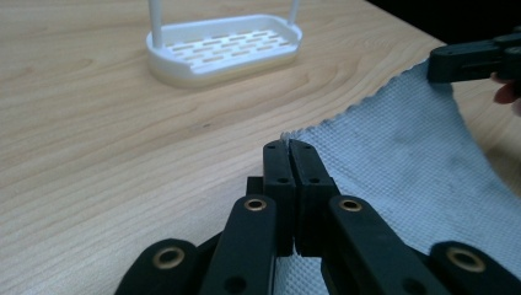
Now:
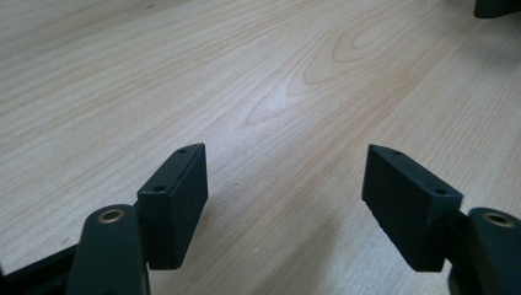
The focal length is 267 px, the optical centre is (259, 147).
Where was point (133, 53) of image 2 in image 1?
[190, 170]
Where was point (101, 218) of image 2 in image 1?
on the gripper
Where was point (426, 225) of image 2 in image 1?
on the gripper
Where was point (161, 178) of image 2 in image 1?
on the gripper
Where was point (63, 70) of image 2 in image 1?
[132, 181]
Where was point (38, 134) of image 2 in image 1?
[107, 245]
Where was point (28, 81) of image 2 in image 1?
[104, 190]
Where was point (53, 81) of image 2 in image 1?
[124, 192]
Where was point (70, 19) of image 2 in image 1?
[142, 131]
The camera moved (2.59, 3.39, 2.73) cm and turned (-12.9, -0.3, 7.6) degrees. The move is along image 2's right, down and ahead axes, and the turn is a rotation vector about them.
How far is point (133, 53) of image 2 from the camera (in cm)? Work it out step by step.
Match in image 1: (190, 170)
Lens distortion: small
Without the rotation = (190, 170) rotated by (12.9, 0.3, -7.6) degrees = (191, 119)
Disparity in y = 119 - 53 = 66 px
Pixels from centre = 119 - 147 = -28 px
Depth = (focal length * move down - pixels from centre * move ahead) / disparity = (267 * 3.39 - (-28) * 2.73) / 66 = (905.13 - (-76.44)) / 66 = 981.57 / 66 = 14.9 cm
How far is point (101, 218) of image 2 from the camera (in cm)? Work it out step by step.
Match in image 1: it moves with the camera, so can't triangulate
Depth by eye ~ 6.3 cm
